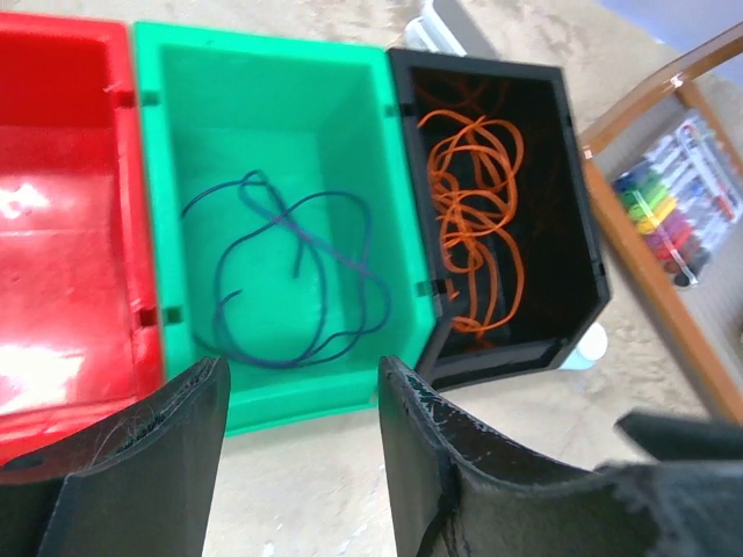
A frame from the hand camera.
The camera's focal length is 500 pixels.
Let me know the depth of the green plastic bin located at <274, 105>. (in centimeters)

27.0 cm

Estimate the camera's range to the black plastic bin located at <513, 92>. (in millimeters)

298 mm

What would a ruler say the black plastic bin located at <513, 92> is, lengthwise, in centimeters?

18.3 cm

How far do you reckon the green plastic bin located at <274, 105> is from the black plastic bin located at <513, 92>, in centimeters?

14.5 cm

